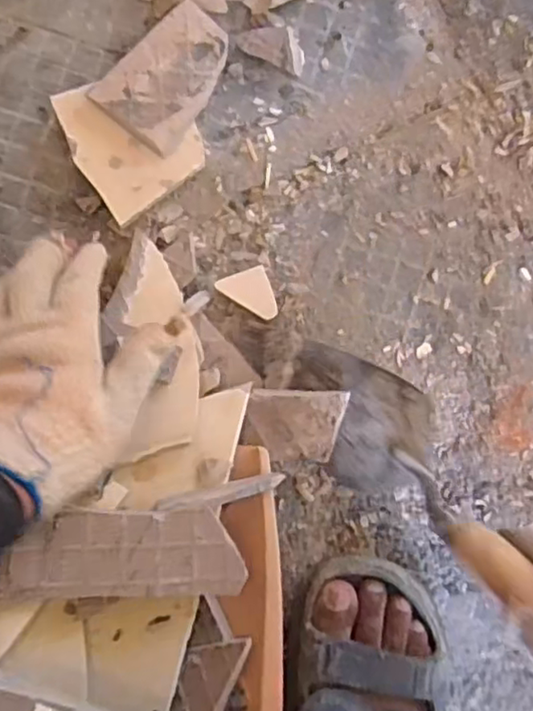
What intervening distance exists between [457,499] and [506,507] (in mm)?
38

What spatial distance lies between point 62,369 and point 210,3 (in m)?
0.309

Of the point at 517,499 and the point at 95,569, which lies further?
the point at 517,499

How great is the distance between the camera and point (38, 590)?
1.302 feet

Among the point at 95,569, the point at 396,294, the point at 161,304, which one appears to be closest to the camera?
the point at 95,569

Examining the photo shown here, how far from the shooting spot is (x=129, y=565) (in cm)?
40.7

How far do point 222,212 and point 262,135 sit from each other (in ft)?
0.221

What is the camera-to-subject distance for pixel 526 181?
0.500 meters

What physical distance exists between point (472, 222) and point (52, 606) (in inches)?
16.07

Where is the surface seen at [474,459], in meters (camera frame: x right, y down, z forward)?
(0.162, 0.080, 0.505)

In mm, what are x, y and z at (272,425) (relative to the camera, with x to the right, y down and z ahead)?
(4, 51, 470)

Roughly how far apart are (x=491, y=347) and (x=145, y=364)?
278mm

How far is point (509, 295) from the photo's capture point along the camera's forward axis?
503 millimetres

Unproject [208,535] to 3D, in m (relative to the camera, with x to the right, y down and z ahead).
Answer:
(-0.038, 0.117, 0.422)

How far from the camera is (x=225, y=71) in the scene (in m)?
0.475

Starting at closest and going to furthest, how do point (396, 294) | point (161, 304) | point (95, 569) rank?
point (95, 569) < point (161, 304) < point (396, 294)

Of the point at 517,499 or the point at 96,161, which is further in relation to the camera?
the point at 517,499

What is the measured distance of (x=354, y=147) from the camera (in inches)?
19.22

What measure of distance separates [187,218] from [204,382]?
0.125 metres

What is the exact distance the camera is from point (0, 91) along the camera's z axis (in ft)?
1.529

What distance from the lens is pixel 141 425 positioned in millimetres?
434

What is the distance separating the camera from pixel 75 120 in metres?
0.449

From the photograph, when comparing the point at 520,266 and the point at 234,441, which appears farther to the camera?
the point at 520,266
